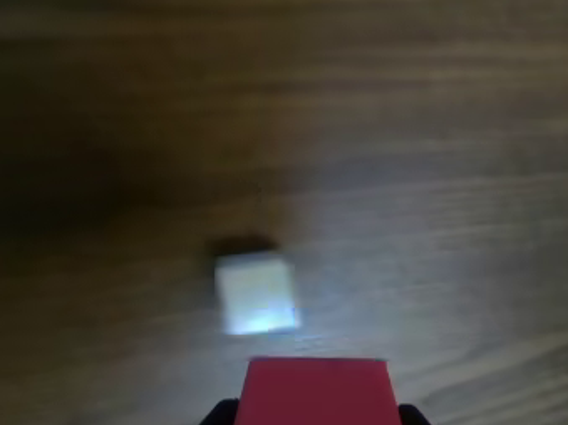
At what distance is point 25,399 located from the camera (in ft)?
0.73

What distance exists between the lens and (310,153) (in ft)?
0.75

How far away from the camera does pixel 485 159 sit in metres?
0.23

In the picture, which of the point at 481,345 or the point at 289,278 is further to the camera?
the point at 481,345

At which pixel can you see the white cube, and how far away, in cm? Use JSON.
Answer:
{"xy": [258, 295], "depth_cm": 21.0}

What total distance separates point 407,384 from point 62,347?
5.82 inches

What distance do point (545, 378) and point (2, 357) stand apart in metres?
0.24

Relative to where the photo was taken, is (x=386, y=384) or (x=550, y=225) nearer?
(x=386, y=384)

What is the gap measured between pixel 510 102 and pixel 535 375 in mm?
125

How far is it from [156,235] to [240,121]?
5.8 cm

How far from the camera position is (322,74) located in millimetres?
227

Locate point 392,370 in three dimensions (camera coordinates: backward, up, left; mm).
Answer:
(-236, -70, -49)

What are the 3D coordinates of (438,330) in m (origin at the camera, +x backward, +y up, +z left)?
(-0.237, -0.053, -0.069)

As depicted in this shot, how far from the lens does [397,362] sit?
9.29 inches

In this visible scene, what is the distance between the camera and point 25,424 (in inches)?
8.83

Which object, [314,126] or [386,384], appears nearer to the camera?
[386,384]

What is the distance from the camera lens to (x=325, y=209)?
230 millimetres

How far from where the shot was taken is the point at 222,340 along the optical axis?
22.9cm
